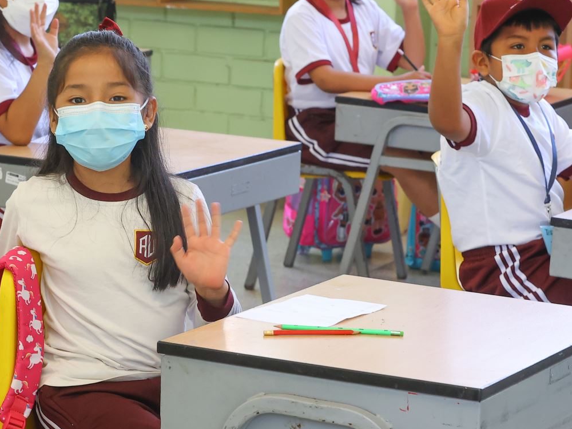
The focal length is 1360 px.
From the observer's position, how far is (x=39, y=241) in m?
2.23

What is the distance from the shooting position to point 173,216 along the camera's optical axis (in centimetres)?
227

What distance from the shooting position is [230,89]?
6394 mm

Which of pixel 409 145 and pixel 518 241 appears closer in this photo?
pixel 518 241

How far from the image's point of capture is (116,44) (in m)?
2.35

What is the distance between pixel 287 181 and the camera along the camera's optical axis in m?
3.67

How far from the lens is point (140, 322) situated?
87.3 inches

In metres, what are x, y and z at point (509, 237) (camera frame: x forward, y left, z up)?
(3.00, -0.49, -0.05)

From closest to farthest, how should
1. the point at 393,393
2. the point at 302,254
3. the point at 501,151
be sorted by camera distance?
the point at 393,393 < the point at 501,151 < the point at 302,254

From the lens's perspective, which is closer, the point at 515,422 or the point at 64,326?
the point at 515,422

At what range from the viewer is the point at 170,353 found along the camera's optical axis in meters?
1.84

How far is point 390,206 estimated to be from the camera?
478cm

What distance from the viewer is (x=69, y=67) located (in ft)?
7.68

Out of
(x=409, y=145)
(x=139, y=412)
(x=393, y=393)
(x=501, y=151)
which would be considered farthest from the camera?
(x=409, y=145)

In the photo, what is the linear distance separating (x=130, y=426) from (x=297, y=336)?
342 millimetres

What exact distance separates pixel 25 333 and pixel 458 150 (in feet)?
4.10

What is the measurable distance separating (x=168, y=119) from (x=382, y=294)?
444cm

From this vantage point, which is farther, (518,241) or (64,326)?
(518,241)

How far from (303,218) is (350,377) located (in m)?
3.28

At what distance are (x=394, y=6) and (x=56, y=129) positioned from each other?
3.45 m

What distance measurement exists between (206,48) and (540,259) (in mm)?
3676

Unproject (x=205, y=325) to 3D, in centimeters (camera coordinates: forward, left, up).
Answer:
(205, 12, -17)

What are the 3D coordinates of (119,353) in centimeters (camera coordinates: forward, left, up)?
(221, 27, -23)
